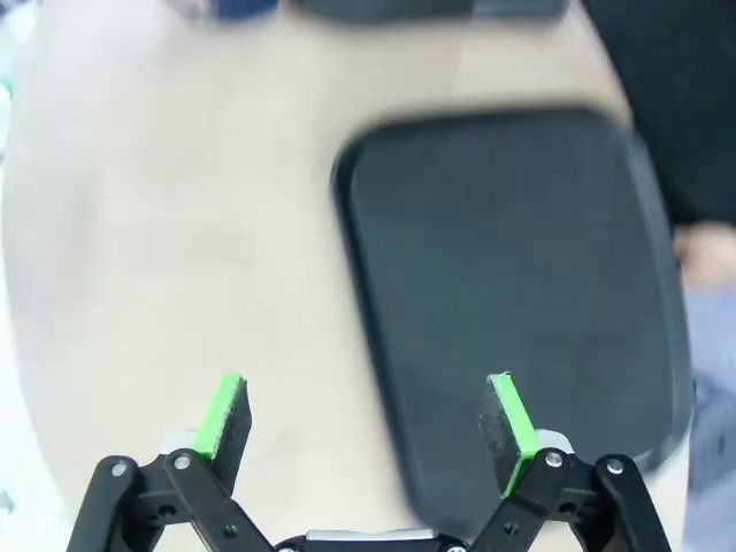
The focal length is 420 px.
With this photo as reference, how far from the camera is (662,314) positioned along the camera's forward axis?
0.293m

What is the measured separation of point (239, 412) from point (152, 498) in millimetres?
43

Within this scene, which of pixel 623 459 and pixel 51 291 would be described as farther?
pixel 51 291

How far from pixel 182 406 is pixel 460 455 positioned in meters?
0.213

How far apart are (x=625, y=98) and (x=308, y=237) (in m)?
0.314

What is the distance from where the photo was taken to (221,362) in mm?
289

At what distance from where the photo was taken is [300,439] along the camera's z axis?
289 millimetres

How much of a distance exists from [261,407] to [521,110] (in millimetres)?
304

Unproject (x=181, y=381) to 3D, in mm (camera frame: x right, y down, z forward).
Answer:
(-142, 73, 288)

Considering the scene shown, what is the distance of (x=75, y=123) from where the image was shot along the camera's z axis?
29.5 cm

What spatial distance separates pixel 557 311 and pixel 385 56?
0.788ft

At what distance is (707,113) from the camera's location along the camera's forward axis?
0.247 metres

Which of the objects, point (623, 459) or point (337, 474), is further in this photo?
point (337, 474)

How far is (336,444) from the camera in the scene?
289mm

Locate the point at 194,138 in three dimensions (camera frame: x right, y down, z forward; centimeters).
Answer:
(-13.7, -11.5, 29.5)

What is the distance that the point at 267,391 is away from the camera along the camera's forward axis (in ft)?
0.949

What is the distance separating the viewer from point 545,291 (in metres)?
0.292

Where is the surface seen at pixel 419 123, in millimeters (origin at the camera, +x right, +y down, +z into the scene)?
(37, -121, 296)

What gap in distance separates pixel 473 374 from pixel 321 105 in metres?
0.231

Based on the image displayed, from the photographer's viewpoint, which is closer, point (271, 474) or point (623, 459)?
point (623, 459)

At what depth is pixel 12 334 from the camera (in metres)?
0.286
